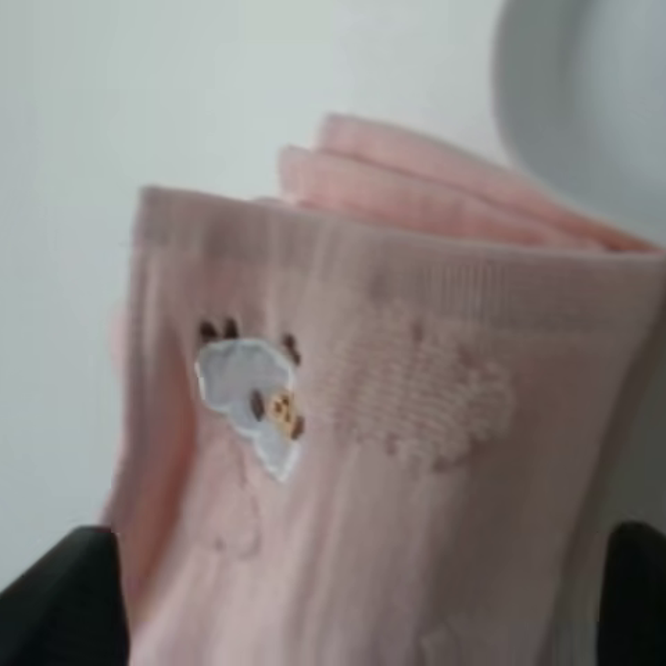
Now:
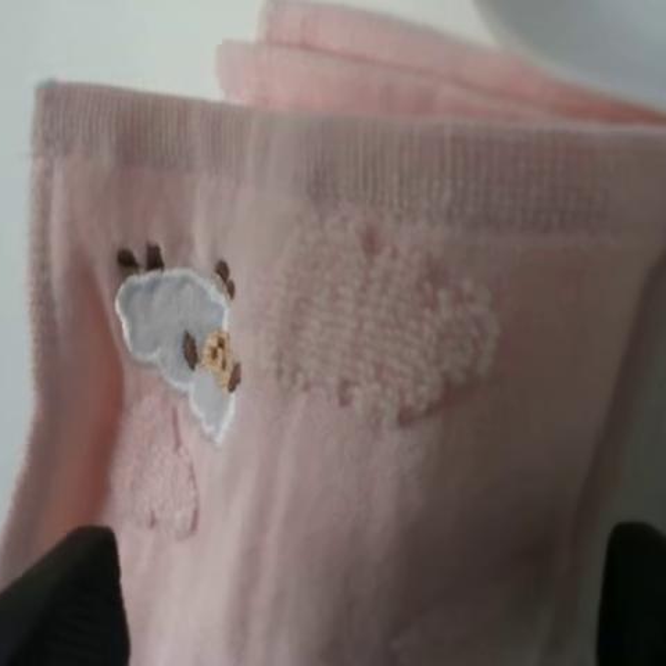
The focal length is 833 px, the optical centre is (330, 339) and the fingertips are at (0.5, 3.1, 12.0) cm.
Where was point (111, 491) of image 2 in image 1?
[182, 519]
